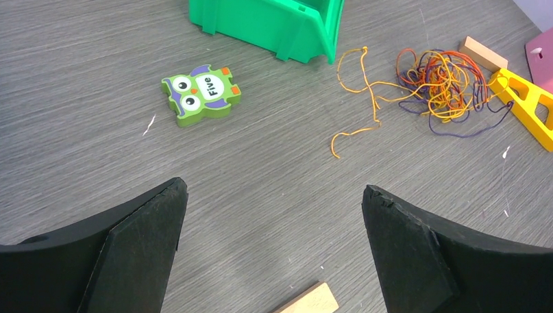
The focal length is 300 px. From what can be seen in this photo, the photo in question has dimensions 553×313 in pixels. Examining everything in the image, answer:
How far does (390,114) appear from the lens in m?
0.368

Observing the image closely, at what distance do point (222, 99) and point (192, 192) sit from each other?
0.095m

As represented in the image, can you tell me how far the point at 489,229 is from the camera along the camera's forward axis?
340 millimetres

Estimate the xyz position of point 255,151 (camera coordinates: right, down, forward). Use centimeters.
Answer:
(-2.2, -0.5, 30.6)

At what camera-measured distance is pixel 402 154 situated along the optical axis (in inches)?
13.75

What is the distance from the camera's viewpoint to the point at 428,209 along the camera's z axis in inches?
13.00

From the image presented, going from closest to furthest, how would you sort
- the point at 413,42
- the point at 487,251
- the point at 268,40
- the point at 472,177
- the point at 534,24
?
the point at 487,251, the point at 268,40, the point at 472,177, the point at 413,42, the point at 534,24

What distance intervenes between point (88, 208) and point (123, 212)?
7.36 inches

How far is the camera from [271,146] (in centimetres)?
31.2

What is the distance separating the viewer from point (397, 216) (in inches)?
4.17

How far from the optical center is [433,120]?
38.1 centimetres

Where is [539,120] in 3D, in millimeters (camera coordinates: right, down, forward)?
(372, -50, 408)

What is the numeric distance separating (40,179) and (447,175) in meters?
0.420

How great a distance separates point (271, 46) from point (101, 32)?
0.183 meters

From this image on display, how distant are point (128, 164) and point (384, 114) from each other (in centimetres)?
29.2

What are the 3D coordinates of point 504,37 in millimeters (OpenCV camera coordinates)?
(386, -203, 490)

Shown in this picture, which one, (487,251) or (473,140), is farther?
(473,140)

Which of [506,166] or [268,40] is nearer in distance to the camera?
[268,40]

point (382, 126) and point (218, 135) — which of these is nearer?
point (218, 135)

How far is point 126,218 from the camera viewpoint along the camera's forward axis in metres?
0.094

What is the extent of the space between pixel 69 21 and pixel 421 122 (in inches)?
16.50

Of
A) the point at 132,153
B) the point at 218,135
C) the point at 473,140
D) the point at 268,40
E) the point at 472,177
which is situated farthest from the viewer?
the point at 473,140

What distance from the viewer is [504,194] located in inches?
14.35
